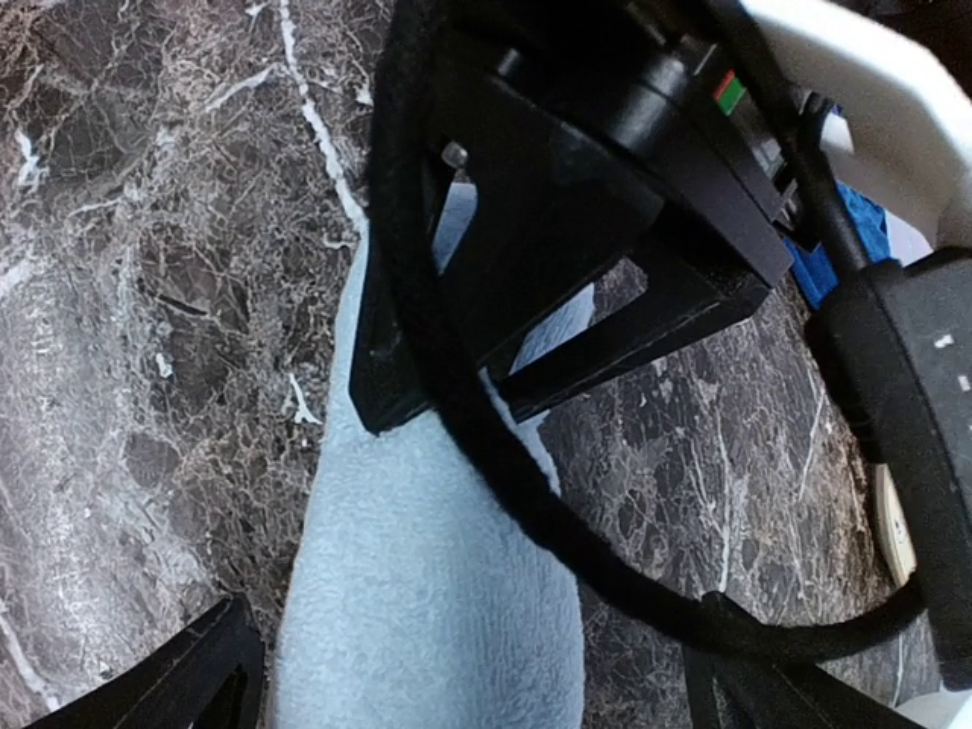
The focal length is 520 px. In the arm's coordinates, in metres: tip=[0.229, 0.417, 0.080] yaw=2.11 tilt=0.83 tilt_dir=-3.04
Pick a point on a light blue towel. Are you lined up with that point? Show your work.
Light blue towel: pixel (430, 618)
Spot straight below the gripper: (473, 629)
Offset right in the image ≈ -0.011 m
Offset up in the image ≈ 0.004 m
Image right, in the arm's axes = (cos(yaw), sin(yaw)) = (cos(2.11), sin(2.11)) = (-0.513, 0.858)
Image up, in the arm's axes = (-sin(yaw), cos(yaw)) = (-0.858, -0.513)
Move = offset right × image right + offset up × image up = -0.011 × (-0.513, 0.858) + 0.004 × (-0.858, -0.513) = (0.002, -0.011) m
Goal = tip + move = (0.229, 0.417) + (0.002, -0.011) = (0.231, 0.406) m
Length of the move = √(0.002² + (-0.011)²) = 0.011 m
Lined up (within 0.02 m)? 0.011 < 0.02, so yes
